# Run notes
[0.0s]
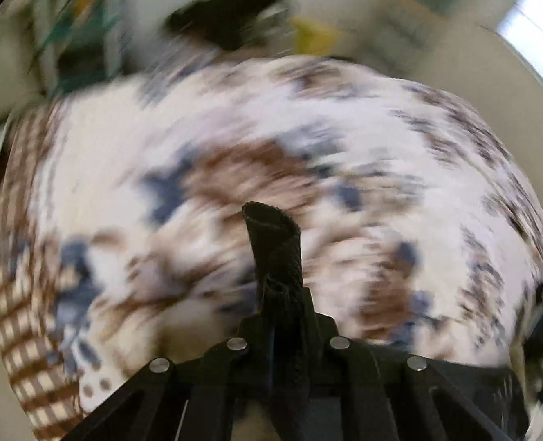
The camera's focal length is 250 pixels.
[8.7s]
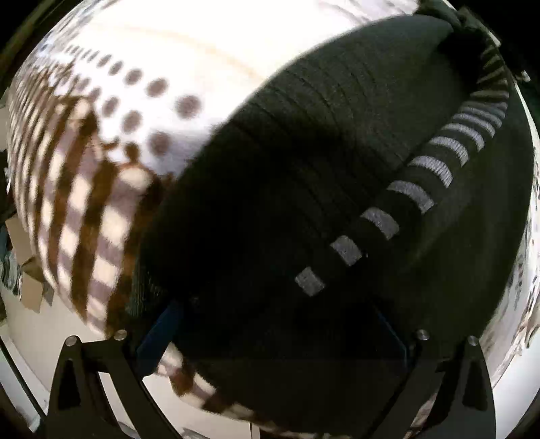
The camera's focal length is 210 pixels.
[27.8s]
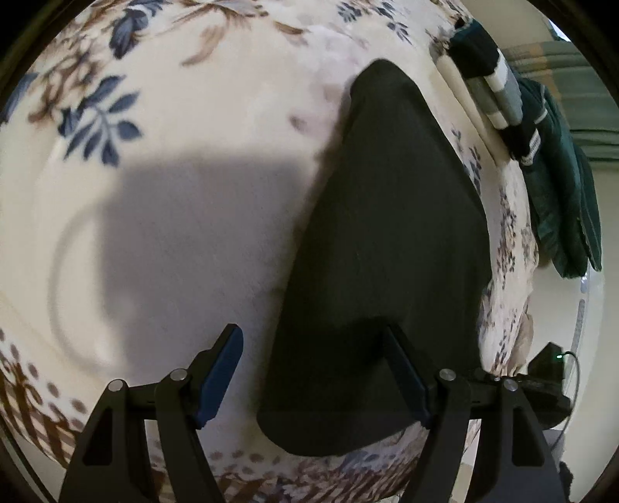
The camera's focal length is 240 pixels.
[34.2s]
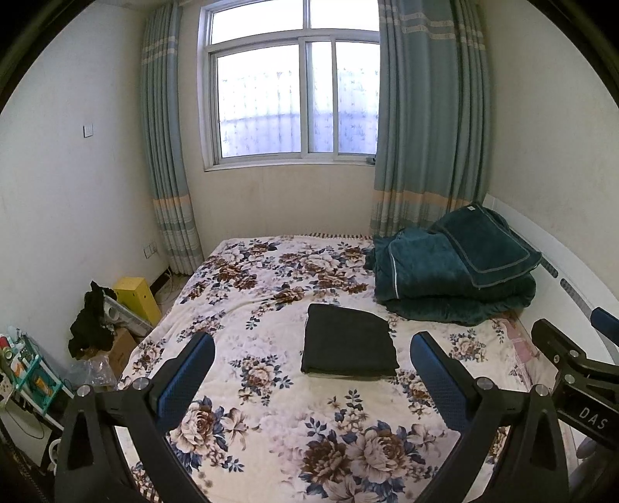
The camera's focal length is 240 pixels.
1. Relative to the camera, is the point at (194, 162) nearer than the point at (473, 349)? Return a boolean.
false
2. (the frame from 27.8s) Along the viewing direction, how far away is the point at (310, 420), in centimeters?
12.3 centimeters
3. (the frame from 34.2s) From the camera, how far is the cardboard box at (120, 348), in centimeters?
106.5 centimeters
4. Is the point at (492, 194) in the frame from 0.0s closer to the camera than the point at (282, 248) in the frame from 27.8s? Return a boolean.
false
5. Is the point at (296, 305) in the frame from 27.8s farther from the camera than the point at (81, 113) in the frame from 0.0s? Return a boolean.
false
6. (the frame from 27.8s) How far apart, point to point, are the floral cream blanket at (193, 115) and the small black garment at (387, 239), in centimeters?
13.6 centimeters
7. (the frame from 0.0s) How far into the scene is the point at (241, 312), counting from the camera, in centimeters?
20.2 centimeters
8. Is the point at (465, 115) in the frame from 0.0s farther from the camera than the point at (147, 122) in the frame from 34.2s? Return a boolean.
false
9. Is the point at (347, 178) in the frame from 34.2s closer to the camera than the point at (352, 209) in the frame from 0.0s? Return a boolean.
false
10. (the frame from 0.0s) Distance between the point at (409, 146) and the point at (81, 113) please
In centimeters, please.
56.9 centimeters
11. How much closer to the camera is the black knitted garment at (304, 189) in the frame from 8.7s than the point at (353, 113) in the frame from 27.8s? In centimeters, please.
4.2 centimeters
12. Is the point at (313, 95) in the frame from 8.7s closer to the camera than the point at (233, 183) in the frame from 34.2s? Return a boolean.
true
